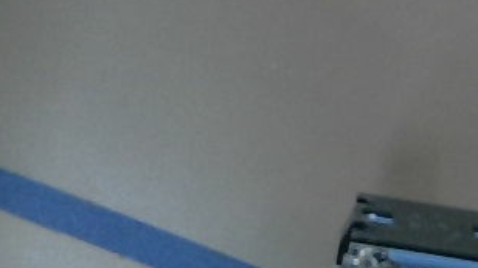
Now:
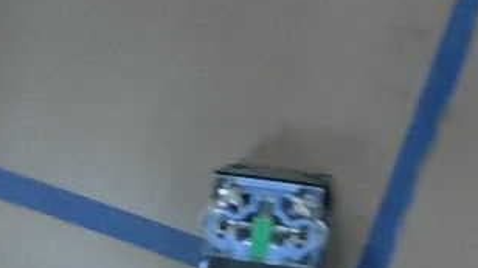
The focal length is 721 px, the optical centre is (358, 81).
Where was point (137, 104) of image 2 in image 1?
[222, 103]
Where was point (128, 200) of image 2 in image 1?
[205, 231]
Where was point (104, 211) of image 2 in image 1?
[173, 244]
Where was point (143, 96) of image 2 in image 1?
[231, 93]
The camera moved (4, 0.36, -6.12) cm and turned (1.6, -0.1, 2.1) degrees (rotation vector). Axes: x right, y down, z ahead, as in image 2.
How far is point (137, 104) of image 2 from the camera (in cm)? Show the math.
In image 1: (222, 103)
Lens distortion: small
With the camera's turn undone = (222, 103) rotated by (-1.6, 0.1, -2.1) degrees = (224, 128)
Disparity in x = 224 - 137 = 87 px
Pixels from centre = 224 - 358 = -134 px
Depth = (focal length * move right - pixels from centre * move ahead) / disparity = (721 * 4 - (-134) * (-6.12)) / 87 = (2884 - 820.08) / 87 = 2063.92 / 87 = 23.7 cm
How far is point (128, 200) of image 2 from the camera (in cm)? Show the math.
In image 1: (205, 231)
Lens distortion: small
With the camera's turn undone = (205, 231) rotated by (-1.6, 0.1, -2.1) degrees = (211, 258)
Disparity in x = 211 - 128 = 83 px
Pixels from centre = 211 - 358 = -147 px
Depth = (focal length * move right - pixels from centre * move ahead) / disparity = (721 * 4 - (-147) * (-6.12)) / 83 = (2884 - 899.64) / 83 = 1984.36 / 83 = 23.9 cm
